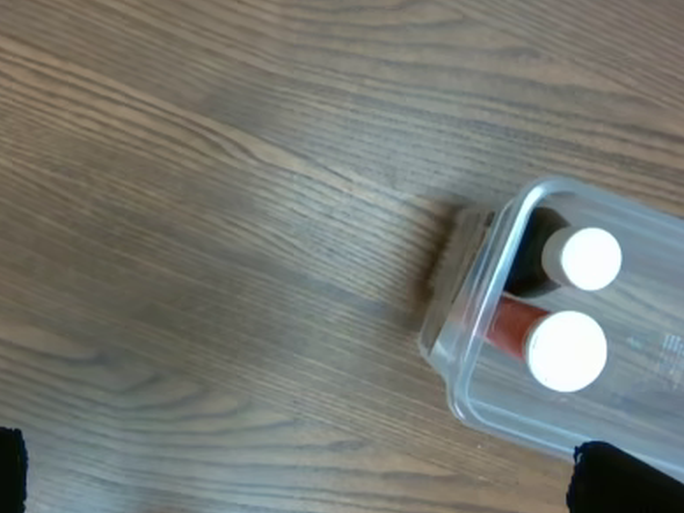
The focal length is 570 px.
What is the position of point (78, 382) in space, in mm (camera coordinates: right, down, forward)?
(-167, 80, 348)

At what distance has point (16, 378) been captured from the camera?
341mm

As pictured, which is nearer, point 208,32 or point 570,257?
point 570,257

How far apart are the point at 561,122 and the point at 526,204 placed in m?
0.14

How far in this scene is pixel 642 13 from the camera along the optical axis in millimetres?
395

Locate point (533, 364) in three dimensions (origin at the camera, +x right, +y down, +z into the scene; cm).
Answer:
(8.0, 4.6, 24.7)

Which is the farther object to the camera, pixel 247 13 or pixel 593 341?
pixel 247 13

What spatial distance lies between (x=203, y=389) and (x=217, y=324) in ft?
0.14

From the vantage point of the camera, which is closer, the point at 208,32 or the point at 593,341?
the point at 593,341

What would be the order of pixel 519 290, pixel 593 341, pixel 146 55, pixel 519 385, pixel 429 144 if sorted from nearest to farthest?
pixel 593 341
pixel 519 290
pixel 146 55
pixel 429 144
pixel 519 385

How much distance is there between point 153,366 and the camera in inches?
14.01

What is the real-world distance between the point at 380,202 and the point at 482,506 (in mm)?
223

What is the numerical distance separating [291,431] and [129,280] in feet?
0.47

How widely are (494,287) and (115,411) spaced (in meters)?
0.24

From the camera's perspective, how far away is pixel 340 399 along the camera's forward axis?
1.244ft

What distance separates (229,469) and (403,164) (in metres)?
0.23

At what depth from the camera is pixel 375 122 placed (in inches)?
14.54

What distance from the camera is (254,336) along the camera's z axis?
36.6 cm

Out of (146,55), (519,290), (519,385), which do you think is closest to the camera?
(519,290)

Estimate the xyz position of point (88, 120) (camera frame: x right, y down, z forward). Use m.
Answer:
(-0.155, -0.083, 0.338)

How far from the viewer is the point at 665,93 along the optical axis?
403mm

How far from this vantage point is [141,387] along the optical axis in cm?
35.5

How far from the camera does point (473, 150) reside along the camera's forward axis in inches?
15.04
